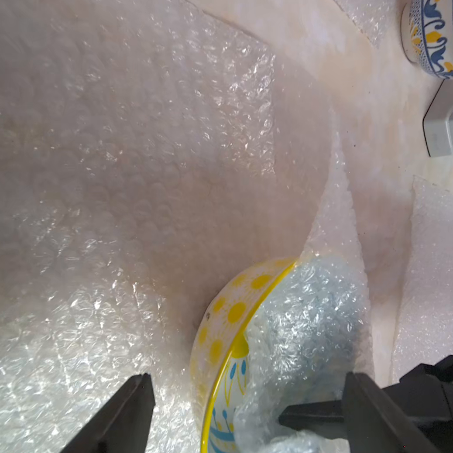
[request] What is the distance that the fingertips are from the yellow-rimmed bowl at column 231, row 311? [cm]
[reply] 3.9 cm.
